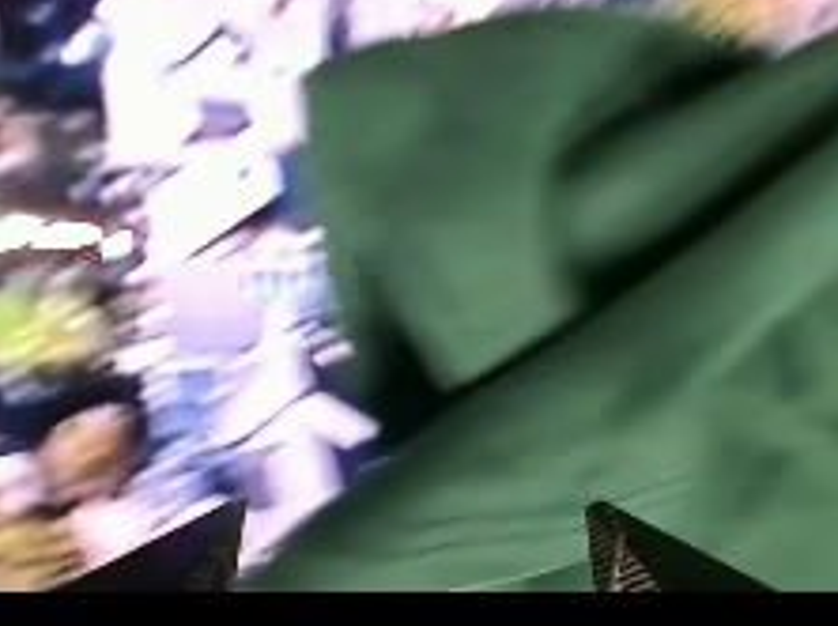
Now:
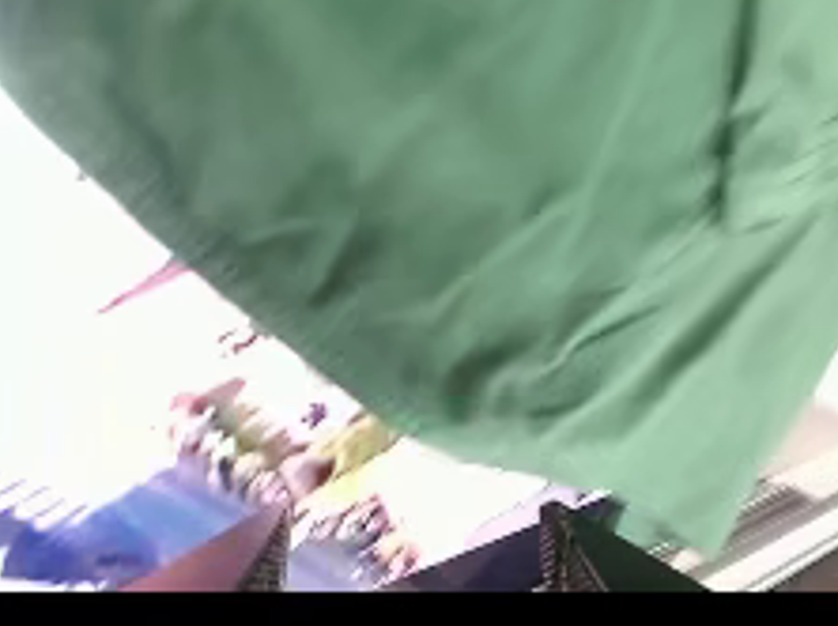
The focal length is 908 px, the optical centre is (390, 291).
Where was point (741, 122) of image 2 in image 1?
out of view
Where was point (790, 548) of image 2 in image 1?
out of view
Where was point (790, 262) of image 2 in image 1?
out of view
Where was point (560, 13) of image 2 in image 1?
out of view
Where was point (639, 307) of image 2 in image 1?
out of view
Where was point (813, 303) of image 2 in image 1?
out of view
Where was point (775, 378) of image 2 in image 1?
out of view
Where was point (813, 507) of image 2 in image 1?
out of view
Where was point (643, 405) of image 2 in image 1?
out of view
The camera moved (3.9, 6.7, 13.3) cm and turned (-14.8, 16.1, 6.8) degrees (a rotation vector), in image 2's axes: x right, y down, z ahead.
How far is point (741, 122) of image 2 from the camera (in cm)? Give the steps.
In image 1: out of view, so can't triangulate
Estimated depth ≈ 27.2 cm
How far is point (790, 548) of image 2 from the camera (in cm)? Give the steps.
In image 1: out of view, so can't triangulate
Estimated depth ≈ 46.8 cm
